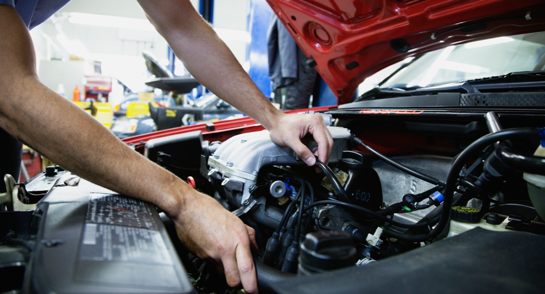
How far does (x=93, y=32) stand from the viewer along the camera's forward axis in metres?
11.6

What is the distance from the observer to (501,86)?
95 centimetres

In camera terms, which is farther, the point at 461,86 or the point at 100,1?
the point at 100,1

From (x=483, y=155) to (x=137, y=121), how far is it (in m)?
2.87

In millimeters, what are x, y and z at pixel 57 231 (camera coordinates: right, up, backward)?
(-323, -127, -475)

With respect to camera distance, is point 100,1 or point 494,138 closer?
point 494,138

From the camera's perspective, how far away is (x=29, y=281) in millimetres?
378

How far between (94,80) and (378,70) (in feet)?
23.0

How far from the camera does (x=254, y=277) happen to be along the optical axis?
0.64 metres

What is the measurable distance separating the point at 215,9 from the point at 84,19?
4355 millimetres

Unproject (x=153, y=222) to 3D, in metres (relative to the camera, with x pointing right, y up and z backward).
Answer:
(-0.22, -0.14, -0.58)

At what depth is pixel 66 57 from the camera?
12391 millimetres

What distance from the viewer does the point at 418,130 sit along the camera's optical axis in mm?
1085

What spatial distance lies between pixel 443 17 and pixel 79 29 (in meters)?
13.1

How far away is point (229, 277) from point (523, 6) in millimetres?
1074

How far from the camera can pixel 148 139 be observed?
1672 millimetres

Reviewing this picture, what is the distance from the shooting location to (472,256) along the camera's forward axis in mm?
465

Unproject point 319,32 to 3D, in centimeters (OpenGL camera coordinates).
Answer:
(22, 53, -146)

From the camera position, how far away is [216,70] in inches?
41.6

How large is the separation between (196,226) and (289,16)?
113 centimetres

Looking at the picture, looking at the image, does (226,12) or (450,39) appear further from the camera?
(226,12)

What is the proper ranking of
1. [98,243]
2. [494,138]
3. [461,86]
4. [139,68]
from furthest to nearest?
[139,68]
[461,86]
[494,138]
[98,243]

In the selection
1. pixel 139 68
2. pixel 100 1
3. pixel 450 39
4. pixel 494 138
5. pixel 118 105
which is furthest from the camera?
pixel 139 68
